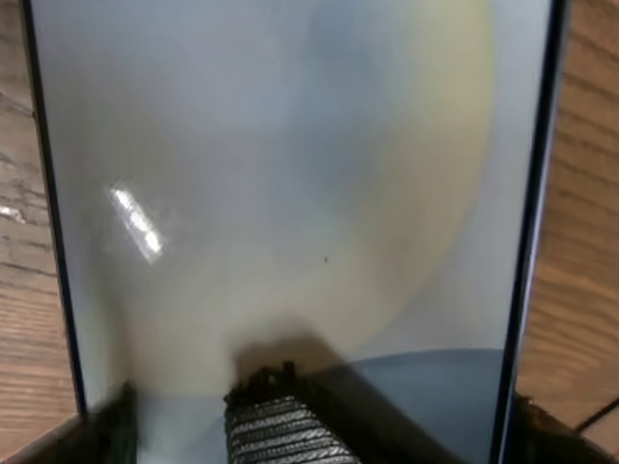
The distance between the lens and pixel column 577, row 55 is 147 mm.
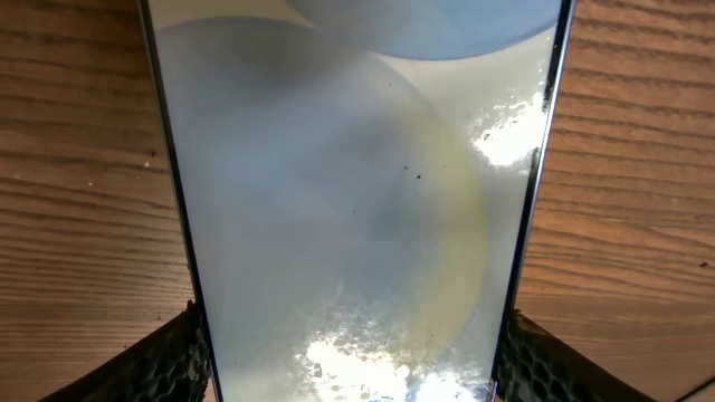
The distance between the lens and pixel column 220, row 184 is 76 mm.
